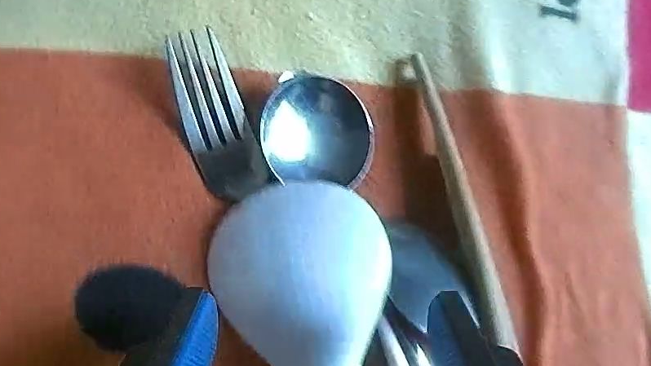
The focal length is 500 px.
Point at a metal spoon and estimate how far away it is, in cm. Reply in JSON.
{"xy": [318, 132], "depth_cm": 16.9}
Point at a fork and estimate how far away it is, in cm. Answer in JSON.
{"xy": [205, 115], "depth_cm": 16.8}
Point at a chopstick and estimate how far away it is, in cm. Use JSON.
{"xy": [457, 205], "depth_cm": 18.0}
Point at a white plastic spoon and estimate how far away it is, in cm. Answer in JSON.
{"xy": [303, 278], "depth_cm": 13.7}
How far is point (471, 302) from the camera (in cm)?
16.1
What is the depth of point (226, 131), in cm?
16.8
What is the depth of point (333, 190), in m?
0.151
